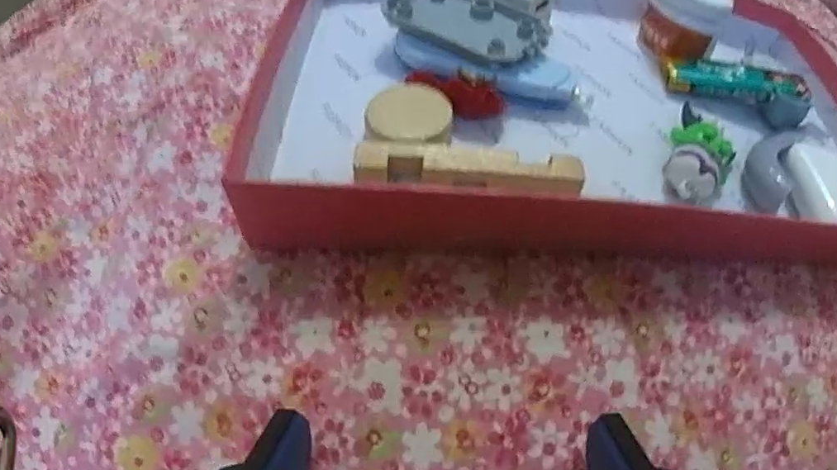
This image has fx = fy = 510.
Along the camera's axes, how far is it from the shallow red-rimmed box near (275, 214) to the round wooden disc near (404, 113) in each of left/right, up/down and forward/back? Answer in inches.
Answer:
1.3 inches right, 1.6 inches up and 1.3 inches forward
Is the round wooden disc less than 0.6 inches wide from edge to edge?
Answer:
Nope
